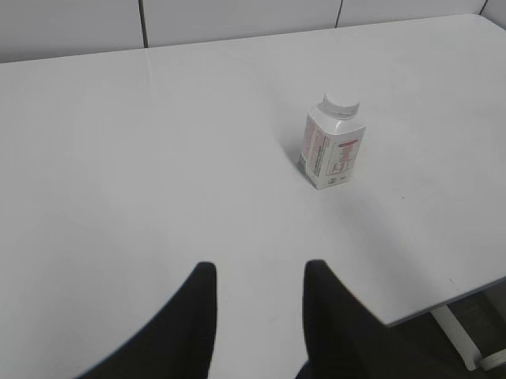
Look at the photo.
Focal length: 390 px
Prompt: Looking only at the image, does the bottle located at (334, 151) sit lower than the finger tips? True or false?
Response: False.

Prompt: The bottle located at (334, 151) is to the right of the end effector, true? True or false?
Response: true

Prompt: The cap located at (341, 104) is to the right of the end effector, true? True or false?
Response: true

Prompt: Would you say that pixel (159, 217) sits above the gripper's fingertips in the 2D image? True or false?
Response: True.

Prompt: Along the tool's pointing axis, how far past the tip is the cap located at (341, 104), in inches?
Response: 11.2in forward.

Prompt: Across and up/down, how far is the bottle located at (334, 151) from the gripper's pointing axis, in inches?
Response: It's 3.1in right and 1.7in down in the gripper's frame.

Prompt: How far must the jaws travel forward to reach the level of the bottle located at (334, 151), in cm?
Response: The bottle located at (334, 151) is 29.3cm ahead.

